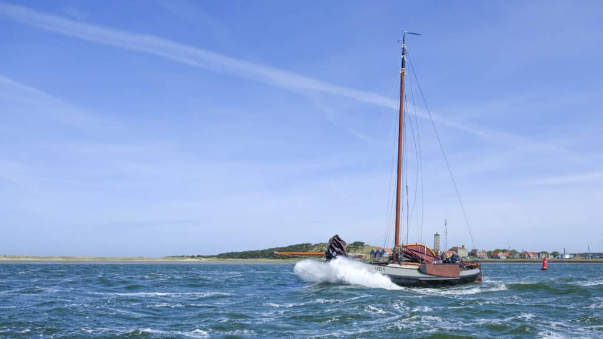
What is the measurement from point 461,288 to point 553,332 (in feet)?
62.2

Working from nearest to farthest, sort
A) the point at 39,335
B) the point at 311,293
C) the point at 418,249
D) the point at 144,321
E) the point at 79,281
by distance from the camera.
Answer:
1. the point at 39,335
2. the point at 144,321
3. the point at 311,293
4. the point at 418,249
5. the point at 79,281

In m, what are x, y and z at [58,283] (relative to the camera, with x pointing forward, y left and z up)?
(43.91, 21.04, -9.92)

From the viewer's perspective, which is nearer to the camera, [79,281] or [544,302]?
[544,302]

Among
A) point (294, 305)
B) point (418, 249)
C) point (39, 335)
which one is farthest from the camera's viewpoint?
point (418, 249)

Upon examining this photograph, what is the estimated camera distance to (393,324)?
22.0 meters

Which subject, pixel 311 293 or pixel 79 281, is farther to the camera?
pixel 79 281

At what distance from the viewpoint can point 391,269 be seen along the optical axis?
37.5 m

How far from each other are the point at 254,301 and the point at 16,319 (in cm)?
1293

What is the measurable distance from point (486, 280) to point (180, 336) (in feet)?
139

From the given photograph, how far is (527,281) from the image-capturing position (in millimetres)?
51969

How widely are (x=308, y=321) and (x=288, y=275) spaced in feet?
141

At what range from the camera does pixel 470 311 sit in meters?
26.6

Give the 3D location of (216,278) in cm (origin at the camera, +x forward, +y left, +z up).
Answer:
(5697, 950, -1221)

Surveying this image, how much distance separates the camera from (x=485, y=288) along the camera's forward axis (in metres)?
40.9

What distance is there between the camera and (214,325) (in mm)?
21969

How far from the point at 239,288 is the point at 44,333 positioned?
22928 millimetres

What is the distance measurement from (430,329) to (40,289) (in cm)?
3013

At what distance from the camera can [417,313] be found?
24.8 meters

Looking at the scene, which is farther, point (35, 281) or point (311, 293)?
point (35, 281)

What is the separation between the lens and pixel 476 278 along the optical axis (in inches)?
1722

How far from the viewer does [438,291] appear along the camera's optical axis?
3706 cm

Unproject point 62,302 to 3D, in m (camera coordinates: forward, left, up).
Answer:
(29.36, 13.83, -7.73)
